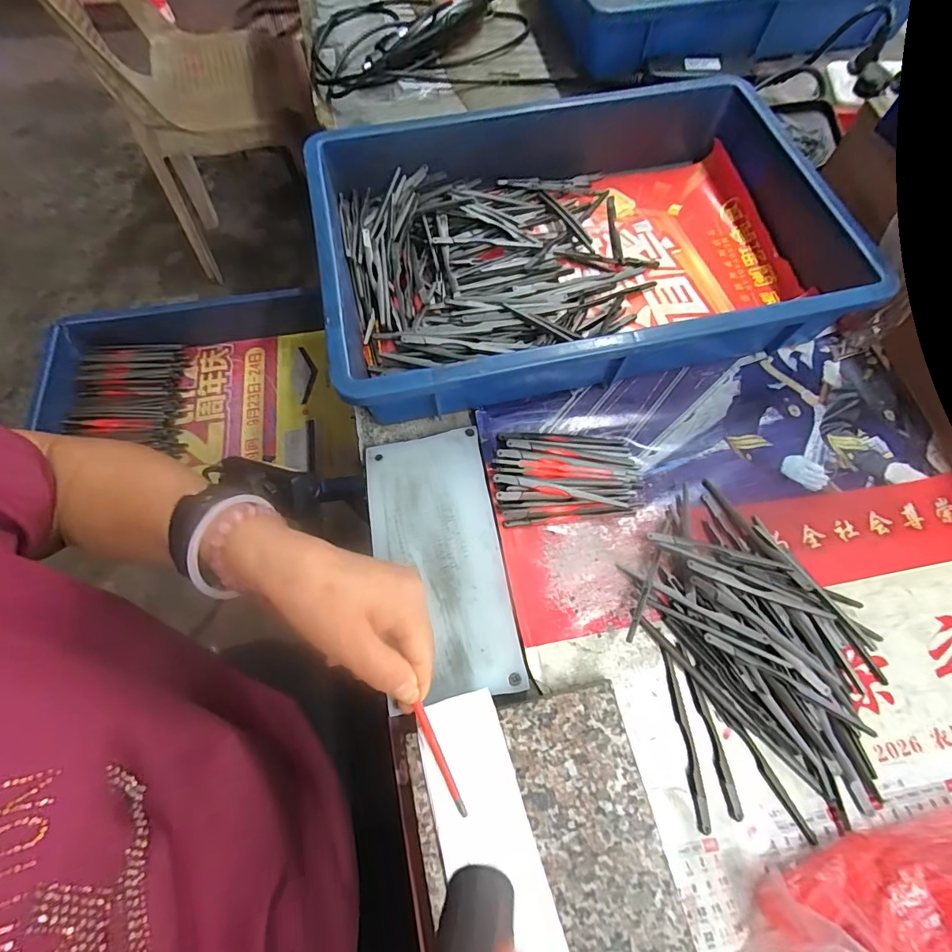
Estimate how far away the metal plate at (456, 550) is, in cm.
33.3
